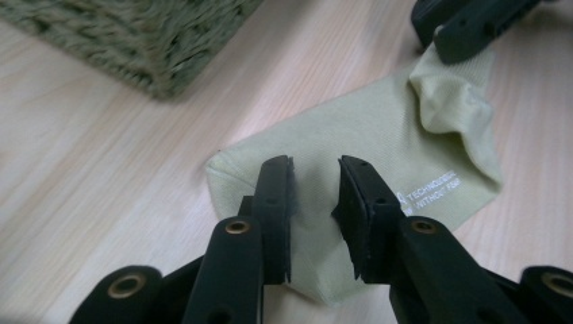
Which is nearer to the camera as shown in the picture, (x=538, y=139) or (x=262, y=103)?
(x=262, y=103)

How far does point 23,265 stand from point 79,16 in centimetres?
8.2

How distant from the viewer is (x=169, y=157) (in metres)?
0.113

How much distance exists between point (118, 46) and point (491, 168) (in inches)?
5.78

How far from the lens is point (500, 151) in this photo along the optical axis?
0.145 metres

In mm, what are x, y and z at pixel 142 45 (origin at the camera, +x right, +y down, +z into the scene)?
(-46, -38, 94)

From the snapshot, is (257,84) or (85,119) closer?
(85,119)

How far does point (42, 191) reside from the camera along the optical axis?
100mm

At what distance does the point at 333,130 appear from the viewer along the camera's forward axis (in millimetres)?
113

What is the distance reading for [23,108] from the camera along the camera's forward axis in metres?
0.110

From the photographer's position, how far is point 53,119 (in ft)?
0.363

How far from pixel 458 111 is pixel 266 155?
0.070 m

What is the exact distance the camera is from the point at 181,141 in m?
0.117

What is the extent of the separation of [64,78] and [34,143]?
0.099 feet

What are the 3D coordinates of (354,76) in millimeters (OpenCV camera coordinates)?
(34, -43, 148)

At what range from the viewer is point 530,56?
183mm

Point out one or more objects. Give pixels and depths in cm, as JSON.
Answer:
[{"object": "printed lettering", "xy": [433, 191], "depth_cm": 10.9}]

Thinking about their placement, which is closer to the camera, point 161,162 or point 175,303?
point 175,303
